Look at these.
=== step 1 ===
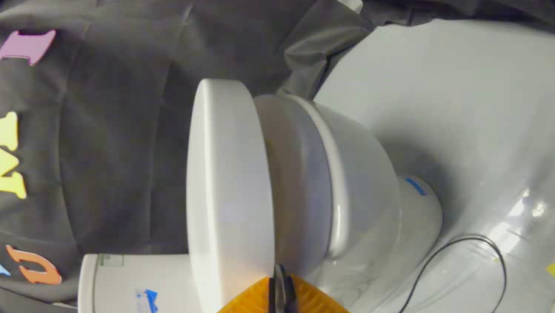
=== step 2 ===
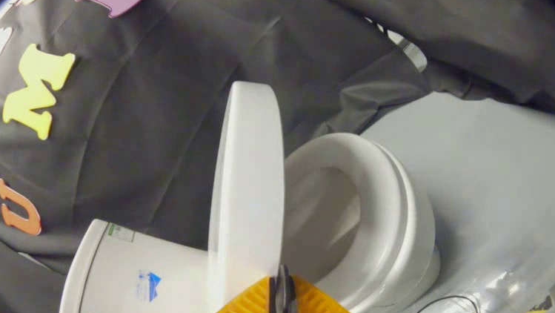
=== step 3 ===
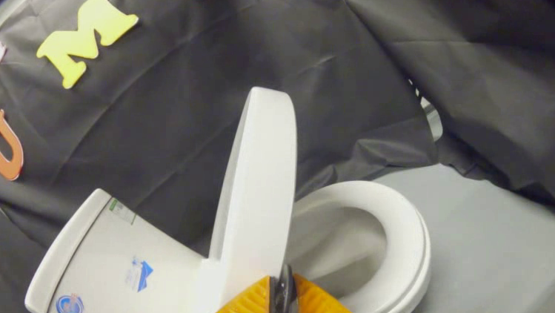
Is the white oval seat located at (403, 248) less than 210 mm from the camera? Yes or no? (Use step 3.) No.
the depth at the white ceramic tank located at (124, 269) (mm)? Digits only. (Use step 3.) 325
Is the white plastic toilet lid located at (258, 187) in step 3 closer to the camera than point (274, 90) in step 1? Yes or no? Yes.
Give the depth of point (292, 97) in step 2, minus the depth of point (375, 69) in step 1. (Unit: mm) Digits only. 349
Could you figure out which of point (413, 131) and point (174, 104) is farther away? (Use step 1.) point (174, 104)
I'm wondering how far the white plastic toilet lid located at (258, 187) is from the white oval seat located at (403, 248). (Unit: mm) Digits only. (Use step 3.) 248
